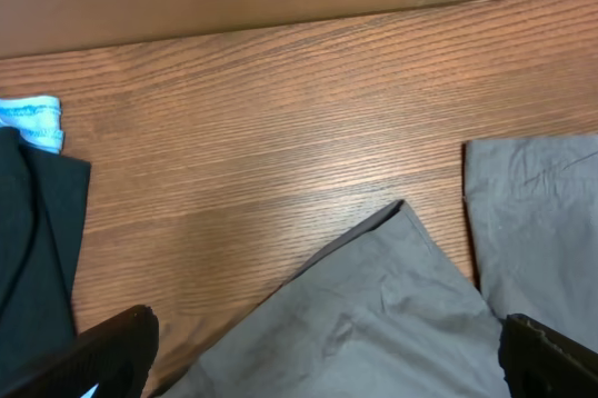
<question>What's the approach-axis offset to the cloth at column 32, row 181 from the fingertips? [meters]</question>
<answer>Counting only the direction the gripper points, the cloth at column 32, row 181 is ahead of the jaw tips by 0.197 m.</answer>
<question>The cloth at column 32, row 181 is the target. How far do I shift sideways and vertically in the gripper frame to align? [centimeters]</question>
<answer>The sideways and vertical offset from the gripper's axis to the cloth at column 32, row 181 is 24.4 cm left and 4.4 cm down.</answer>
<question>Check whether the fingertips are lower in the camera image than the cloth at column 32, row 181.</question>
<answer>Yes.</answer>
